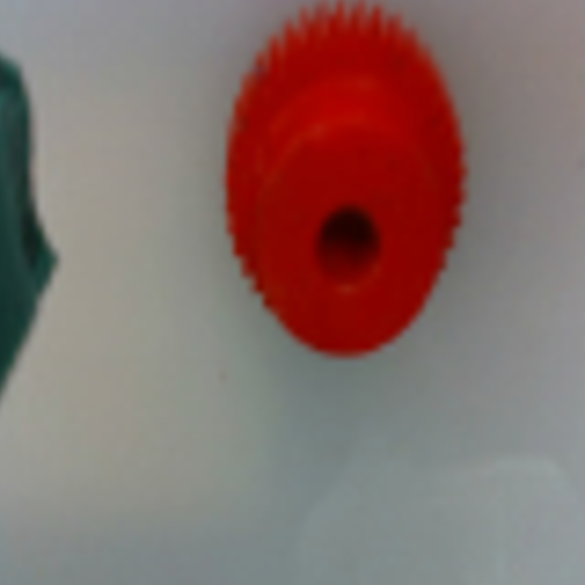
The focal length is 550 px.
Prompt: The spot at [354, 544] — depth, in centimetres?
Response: About 28.9cm.

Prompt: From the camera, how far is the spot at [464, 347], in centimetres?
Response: About 24.7cm.

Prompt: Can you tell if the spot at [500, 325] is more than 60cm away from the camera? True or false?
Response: False.

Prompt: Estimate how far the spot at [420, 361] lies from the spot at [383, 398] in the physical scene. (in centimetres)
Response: About 2.4cm.

